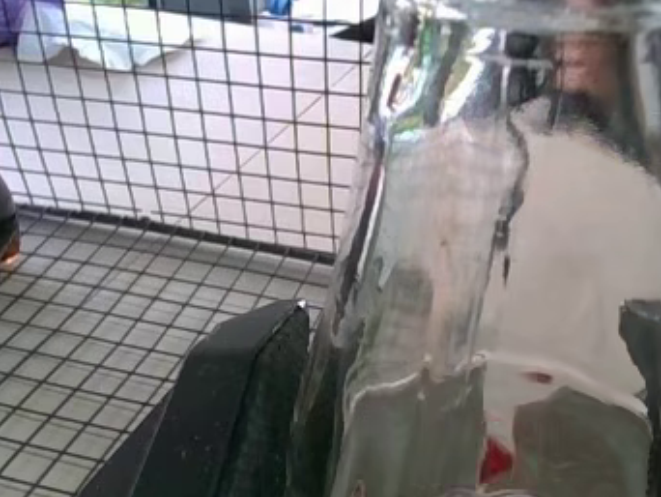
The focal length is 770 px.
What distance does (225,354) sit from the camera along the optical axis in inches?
3.09

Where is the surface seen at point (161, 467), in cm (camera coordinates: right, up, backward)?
(-1.4, -1.8, -6.6)

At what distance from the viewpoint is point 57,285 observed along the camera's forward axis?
0.313 metres

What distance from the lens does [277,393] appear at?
79 mm

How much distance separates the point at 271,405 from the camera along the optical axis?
7.7 cm

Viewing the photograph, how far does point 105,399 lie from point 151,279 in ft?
0.225

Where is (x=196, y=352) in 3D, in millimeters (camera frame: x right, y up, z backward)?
(-14, -11, -79)

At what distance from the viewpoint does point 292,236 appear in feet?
1.111

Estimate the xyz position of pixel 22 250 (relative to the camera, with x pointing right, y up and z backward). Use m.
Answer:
(-0.127, -0.001, -0.333)

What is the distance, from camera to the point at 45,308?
0.301 metres

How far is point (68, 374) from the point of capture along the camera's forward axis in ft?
0.878

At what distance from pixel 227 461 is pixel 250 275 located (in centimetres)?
25.1

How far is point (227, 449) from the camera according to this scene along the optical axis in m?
0.067

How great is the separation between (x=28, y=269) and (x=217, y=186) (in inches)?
3.81

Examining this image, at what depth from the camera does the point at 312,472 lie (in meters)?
0.075
